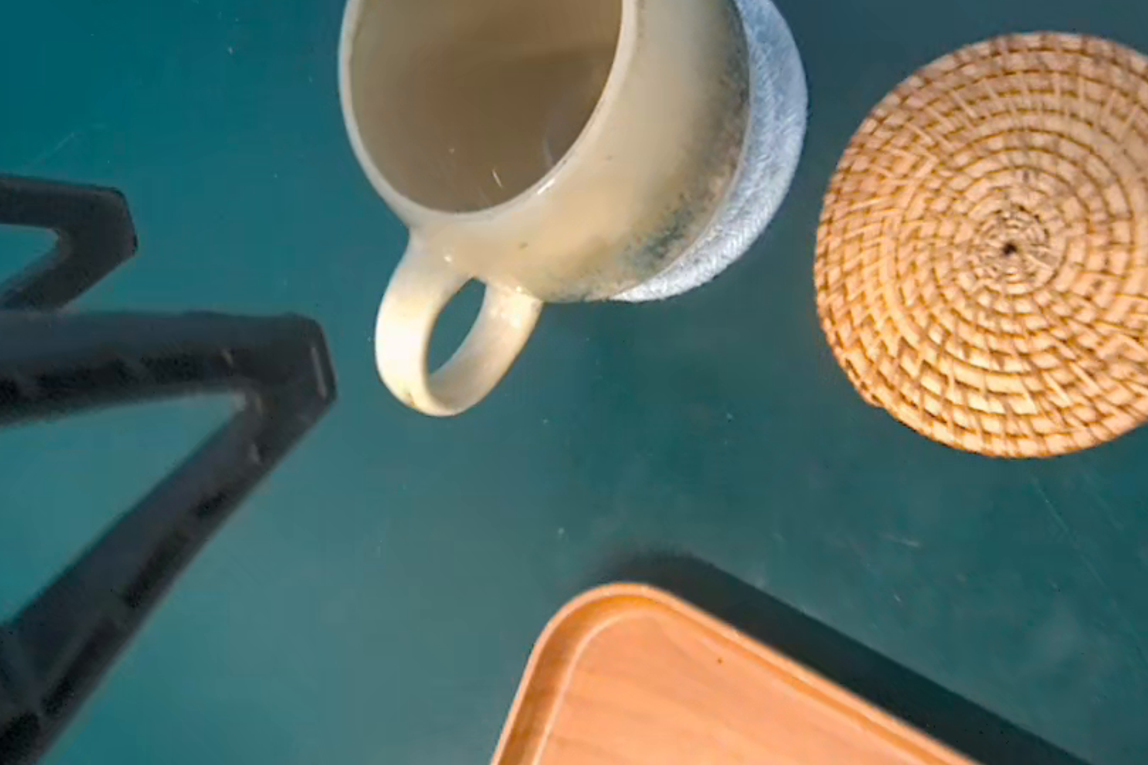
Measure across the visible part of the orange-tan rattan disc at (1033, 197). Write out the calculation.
Physical span ~ 10.7 cm
Edge pixels: (1033, 33), (1033, 457)
Span in pixels = 457 - 33 = 424 px
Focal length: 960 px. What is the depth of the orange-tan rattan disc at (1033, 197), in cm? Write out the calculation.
Depth = focal length * physical span / span in pixels = 960 * 10.7 / 424 = 24.2 cm
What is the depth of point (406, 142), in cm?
24.9
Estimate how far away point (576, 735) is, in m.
0.300
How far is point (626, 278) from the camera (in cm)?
25.4
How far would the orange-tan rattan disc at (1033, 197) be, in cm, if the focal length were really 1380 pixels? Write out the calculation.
Depth = focal length * physical span / span in pixels = 1380 * 10.7 / 424 = 34.8 cm
